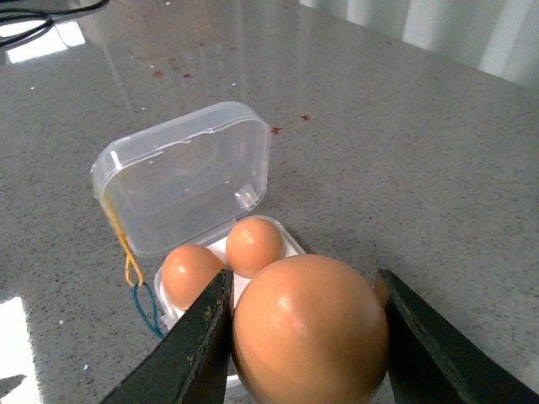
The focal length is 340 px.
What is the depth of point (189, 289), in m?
0.204
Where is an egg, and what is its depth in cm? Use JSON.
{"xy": [312, 334], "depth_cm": 7.2}
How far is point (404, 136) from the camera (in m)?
0.391
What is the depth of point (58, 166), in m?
0.384
